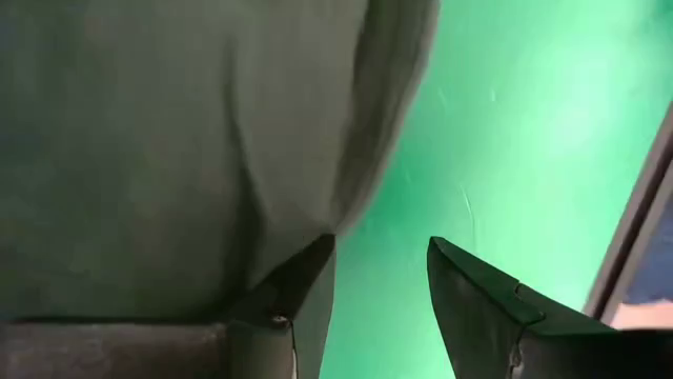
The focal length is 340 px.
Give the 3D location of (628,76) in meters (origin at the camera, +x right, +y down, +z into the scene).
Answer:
(0.106, -0.043, 0.124)

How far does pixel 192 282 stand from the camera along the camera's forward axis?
10.8 cm

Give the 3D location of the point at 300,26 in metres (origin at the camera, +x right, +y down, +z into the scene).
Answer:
(-0.011, -0.048, 0.098)

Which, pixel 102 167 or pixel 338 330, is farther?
pixel 338 330

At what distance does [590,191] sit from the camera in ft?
0.437

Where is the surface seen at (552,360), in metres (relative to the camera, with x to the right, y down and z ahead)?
(0.031, 0.024, 0.049)

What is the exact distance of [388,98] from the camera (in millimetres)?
111

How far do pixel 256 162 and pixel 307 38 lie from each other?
40mm

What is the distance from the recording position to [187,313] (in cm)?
11.0

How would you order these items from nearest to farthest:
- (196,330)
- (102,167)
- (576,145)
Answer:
(196,330), (102,167), (576,145)

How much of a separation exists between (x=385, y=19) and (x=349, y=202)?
59mm

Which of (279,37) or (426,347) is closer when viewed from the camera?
(279,37)

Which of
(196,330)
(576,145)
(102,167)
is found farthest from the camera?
(576,145)

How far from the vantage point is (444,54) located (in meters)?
0.113

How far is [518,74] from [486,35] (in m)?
0.019

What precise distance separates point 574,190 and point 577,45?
0.175 ft

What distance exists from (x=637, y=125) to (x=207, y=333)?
163 millimetres

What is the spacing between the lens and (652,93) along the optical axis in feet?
0.415

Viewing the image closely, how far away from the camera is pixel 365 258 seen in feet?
0.413

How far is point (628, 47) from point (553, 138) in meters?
0.040

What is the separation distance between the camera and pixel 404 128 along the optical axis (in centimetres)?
11.6

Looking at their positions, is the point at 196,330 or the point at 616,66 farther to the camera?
the point at 616,66

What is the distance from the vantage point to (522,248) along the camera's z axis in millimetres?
135
